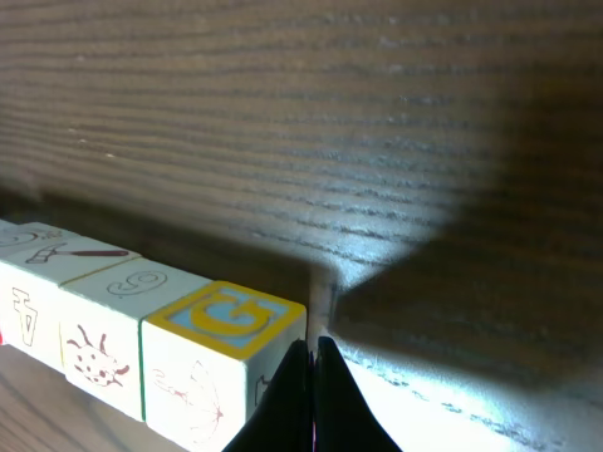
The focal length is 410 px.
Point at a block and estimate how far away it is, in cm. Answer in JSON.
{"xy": [109, 299], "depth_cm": 10.2}
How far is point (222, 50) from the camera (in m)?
0.103
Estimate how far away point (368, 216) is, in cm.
9.4
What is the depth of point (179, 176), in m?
0.119
